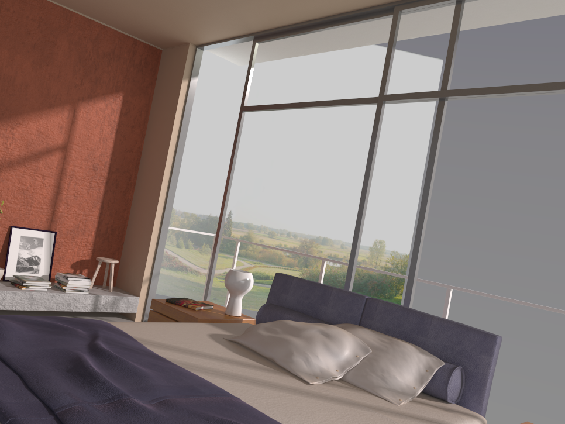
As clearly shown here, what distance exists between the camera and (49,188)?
549 cm

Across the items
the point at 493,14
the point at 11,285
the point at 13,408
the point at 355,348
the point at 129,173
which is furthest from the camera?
the point at 129,173

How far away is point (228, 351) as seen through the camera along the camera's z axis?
2811 millimetres

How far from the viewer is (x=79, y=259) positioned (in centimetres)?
579

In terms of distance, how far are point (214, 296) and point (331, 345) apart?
20285mm

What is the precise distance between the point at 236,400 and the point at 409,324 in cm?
134

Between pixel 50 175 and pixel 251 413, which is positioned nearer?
pixel 251 413

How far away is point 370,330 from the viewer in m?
2.97

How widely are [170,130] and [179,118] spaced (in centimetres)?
17

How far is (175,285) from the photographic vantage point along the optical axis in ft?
73.5

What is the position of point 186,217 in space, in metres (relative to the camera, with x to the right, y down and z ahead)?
(-4.14, 0.25, 22.50)

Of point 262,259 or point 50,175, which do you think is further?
point 262,259

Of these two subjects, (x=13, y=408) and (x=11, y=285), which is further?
(x=11, y=285)

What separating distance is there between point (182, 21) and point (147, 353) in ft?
12.5

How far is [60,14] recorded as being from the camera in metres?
5.38

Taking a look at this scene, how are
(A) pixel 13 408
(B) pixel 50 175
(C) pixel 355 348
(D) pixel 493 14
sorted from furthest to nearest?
1. (B) pixel 50 175
2. (D) pixel 493 14
3. (C) pixel 355 348
4. (A) pixel 13 408

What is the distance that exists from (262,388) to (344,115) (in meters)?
21.7

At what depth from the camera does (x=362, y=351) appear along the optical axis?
2.73 metres

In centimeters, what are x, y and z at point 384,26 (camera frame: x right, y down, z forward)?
(88, -160, 446)

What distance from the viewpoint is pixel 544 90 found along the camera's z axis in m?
3.09

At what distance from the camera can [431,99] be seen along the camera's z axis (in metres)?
3.67

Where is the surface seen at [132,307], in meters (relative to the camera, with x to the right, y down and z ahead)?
(-1.63, 1.04, 5.66)

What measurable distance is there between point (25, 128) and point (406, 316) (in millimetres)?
4265
